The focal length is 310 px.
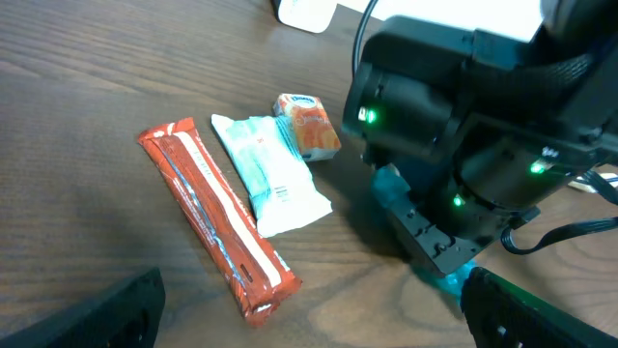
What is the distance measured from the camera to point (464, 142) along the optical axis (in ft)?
0.580

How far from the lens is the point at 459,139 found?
0.168m

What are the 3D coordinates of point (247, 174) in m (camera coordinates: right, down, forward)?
(-0.054, 0.000, 0.268)

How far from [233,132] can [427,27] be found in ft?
0.587

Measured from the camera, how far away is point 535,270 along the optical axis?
1.350 ft

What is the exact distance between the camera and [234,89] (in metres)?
0.348

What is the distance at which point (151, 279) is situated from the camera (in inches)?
3.52

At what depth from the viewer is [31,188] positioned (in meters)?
0.206

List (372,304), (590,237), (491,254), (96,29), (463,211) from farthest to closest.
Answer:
(590,237), (491,254), (96,29), (372,304), (463,211)

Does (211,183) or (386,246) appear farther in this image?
(386,246)

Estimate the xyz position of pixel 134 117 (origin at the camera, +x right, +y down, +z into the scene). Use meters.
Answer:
(-0.153, -0.050, 0.271)

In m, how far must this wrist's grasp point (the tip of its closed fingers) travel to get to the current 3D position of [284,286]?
0.151

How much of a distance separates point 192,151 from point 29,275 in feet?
0.423

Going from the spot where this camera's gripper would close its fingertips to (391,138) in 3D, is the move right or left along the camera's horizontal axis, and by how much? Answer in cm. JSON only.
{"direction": "right", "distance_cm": 4.6}

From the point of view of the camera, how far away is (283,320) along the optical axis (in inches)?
9.14

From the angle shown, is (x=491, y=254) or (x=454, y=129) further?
(x=491, y=254)

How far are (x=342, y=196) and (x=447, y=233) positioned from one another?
0.124 metres

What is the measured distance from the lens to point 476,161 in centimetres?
17.4

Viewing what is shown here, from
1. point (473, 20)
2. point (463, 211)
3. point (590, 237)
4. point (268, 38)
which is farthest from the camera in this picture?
point (473, 20)

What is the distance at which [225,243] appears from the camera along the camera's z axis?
235 mm

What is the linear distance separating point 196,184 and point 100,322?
18.5 centimetres

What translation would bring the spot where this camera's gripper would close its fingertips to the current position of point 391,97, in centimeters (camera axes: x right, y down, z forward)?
(4.2, -7.3, 6.6)

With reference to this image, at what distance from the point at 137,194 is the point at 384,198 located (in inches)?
7.57

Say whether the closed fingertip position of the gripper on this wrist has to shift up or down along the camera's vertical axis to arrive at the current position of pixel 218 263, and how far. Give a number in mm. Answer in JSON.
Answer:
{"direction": "down", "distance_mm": 32}

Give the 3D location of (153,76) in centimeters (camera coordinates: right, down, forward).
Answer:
(-15.5, -9.6, 30.6)

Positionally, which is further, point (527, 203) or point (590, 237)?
point (590, 237)

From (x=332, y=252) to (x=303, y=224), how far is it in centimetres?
3.8
